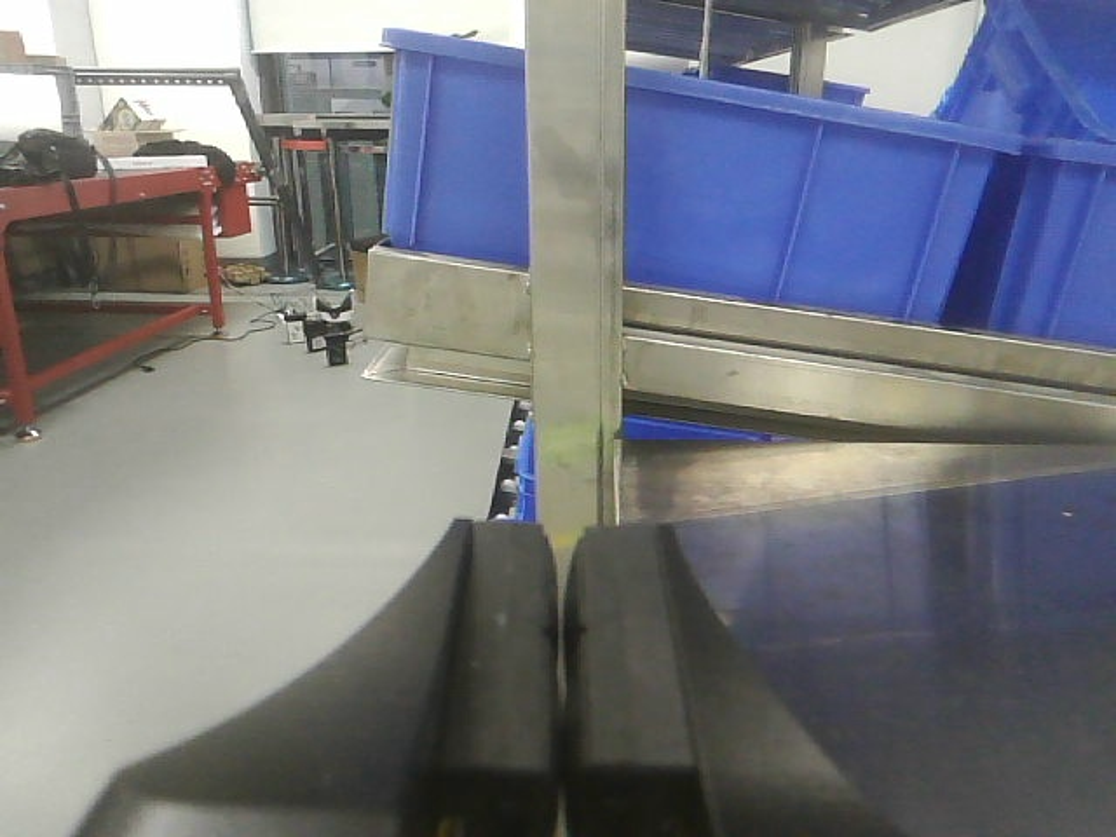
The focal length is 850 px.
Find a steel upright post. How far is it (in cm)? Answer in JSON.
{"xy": [576, 262], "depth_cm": 58.4}
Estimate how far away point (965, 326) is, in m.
0.659
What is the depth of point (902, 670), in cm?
34.6
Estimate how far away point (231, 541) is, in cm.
209.7
